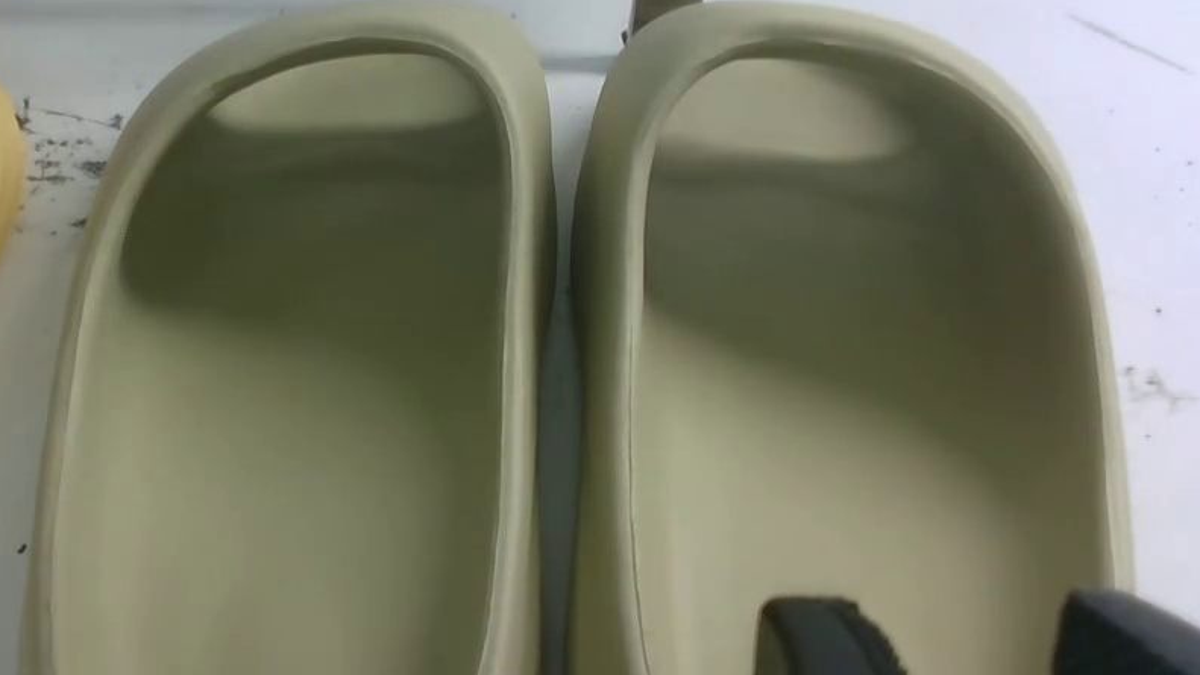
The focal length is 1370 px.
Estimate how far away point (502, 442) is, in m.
0.26
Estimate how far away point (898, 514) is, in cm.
29.3
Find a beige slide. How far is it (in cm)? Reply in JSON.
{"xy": [847, 332], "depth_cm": 32.2}
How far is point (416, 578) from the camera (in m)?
0.28
